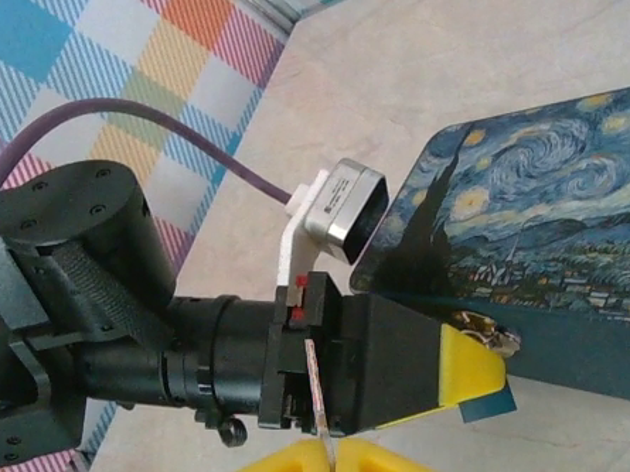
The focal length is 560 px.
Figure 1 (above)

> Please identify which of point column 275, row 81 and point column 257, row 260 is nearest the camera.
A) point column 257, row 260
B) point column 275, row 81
A
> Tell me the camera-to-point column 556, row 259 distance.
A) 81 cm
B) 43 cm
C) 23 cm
C
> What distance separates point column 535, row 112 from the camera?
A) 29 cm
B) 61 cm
A
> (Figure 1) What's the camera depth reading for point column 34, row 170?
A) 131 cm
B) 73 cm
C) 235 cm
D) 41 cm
B
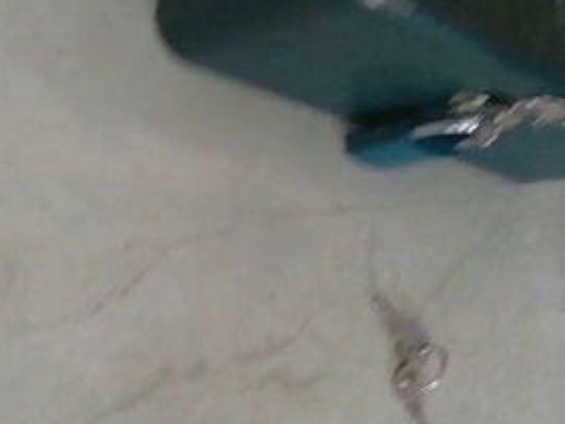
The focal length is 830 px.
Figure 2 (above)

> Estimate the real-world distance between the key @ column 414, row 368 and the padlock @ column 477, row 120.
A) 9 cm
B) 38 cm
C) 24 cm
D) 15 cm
A
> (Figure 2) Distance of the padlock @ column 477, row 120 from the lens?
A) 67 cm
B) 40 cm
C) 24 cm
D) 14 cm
C
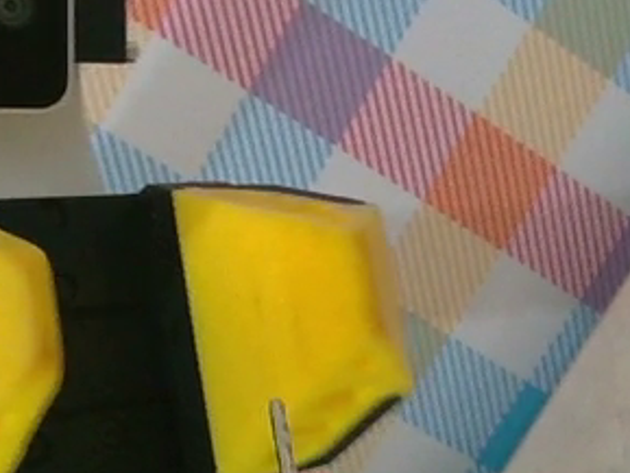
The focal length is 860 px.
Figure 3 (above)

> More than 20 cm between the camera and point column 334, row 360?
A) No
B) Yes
A
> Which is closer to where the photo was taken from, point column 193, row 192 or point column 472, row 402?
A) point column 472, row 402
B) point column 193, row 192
B
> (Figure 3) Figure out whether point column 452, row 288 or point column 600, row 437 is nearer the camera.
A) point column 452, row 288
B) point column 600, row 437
B
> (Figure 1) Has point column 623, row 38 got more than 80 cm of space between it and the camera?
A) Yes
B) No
B
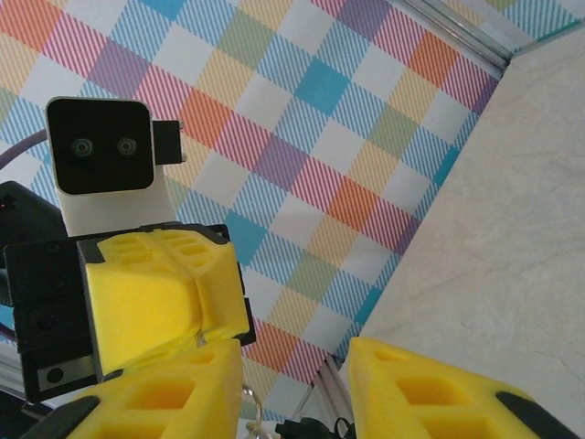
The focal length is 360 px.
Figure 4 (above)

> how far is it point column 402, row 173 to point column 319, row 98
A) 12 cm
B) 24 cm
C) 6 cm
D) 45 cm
B
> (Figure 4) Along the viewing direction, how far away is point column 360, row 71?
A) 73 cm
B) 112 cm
A
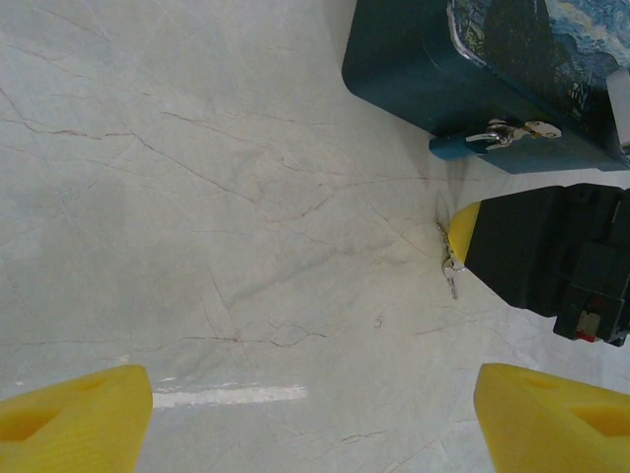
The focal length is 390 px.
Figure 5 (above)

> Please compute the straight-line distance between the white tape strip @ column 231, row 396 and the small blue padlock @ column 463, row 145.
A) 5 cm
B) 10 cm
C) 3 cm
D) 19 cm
D
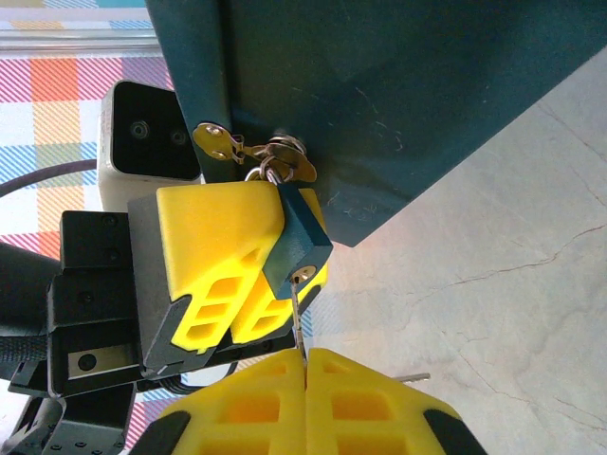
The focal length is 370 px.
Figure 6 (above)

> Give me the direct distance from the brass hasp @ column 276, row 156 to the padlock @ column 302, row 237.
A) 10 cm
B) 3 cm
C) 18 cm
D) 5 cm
B
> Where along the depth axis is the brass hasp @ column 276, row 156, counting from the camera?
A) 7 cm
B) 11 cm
B
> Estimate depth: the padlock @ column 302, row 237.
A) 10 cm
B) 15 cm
A
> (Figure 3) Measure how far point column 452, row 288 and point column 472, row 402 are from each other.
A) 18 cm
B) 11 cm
B
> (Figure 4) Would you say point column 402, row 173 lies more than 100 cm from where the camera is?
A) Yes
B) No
B
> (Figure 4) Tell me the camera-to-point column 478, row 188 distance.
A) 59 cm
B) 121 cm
A
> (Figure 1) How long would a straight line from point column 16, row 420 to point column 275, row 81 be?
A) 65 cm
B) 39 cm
A
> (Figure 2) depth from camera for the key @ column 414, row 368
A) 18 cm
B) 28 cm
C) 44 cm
B
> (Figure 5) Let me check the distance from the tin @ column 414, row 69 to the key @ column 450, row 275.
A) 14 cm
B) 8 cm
A
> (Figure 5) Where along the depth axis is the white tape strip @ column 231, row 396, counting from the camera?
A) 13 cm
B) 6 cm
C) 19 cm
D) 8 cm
C
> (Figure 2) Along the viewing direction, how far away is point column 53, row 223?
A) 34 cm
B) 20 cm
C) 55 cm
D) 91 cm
B
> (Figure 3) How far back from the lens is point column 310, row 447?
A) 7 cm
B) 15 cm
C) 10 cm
B
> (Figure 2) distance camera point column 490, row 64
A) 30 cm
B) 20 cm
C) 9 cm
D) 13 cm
B
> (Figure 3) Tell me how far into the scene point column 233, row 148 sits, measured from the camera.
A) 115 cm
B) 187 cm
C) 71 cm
C
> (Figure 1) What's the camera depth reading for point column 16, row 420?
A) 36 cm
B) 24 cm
B
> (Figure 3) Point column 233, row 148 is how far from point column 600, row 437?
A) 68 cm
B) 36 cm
B
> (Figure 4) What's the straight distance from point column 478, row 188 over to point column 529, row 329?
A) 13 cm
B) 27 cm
B
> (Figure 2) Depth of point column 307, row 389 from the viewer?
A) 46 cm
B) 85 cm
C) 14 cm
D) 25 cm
D
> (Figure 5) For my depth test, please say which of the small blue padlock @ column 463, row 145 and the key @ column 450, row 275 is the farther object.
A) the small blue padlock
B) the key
B
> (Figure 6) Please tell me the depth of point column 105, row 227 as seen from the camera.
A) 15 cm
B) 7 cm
A
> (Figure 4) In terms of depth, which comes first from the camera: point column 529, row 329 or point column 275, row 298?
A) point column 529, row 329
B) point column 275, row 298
A
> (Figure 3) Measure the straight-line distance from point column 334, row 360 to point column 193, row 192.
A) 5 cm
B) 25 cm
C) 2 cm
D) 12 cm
A
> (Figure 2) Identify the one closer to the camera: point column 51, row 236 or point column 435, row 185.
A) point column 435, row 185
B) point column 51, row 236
B
